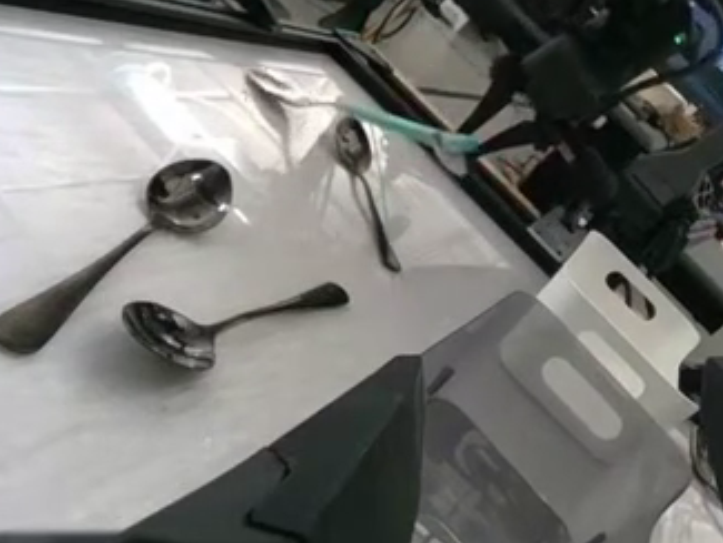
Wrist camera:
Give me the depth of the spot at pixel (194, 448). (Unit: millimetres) Approximately 298 millimetres.
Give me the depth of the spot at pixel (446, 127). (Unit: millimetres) Approximately 825 millimetres.
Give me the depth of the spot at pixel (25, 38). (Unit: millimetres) Approximately 430 millimetres.
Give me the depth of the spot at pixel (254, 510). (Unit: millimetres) Approximately 64 millimetres.
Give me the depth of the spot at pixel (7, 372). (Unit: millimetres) Approximately 274 millimetres.
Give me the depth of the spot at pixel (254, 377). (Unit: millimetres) Approximately 348 millimetres.
